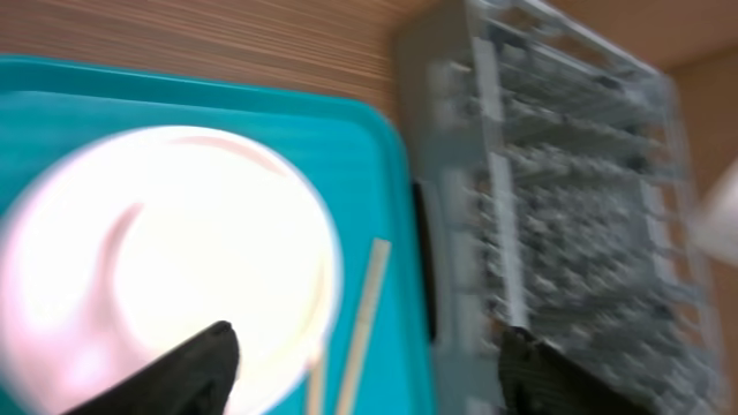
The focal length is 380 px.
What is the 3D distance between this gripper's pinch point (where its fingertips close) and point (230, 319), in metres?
0.181

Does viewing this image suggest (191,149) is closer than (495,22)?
Yes

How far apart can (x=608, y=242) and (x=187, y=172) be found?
56.4cm

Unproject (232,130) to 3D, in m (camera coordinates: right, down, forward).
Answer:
(-0.099, -0.056, 0.269)

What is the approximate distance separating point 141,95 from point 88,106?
2.9 cm

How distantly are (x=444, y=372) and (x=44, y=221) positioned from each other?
302mm

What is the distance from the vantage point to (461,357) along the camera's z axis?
12.35 inches

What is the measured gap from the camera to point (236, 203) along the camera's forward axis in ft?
0.841

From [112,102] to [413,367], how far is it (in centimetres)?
30.5

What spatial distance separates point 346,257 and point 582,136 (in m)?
0.381

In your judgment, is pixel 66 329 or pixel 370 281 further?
pixel 370 281

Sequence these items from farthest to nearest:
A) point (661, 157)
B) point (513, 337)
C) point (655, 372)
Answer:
point (661, 157), point (655, 372), point (513, 337)

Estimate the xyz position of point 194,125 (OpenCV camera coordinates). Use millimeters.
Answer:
(-120, -57, 255)

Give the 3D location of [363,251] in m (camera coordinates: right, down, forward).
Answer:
(-0.005, 0.037, 0.322)

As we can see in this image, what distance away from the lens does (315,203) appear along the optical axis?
273 mm

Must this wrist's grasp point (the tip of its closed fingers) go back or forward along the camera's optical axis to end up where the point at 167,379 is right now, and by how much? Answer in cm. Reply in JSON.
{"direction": "back", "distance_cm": 3.0}

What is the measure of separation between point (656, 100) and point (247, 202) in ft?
2.150

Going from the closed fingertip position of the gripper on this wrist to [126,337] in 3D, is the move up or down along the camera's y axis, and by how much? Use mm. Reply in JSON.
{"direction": "down", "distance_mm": 40}

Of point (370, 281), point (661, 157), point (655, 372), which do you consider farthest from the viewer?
point (661, 157)

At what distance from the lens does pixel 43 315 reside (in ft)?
0.620

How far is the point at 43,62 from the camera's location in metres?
0.199

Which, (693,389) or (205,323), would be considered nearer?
(205,323)

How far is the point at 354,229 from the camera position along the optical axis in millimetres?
319

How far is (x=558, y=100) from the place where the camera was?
0.493 metres

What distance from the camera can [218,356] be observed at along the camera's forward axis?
8.5 centimetres

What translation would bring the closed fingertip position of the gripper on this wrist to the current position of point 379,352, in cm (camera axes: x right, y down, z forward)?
(0.9, 8.9, 22.3)

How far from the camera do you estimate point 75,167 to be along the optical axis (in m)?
0.196
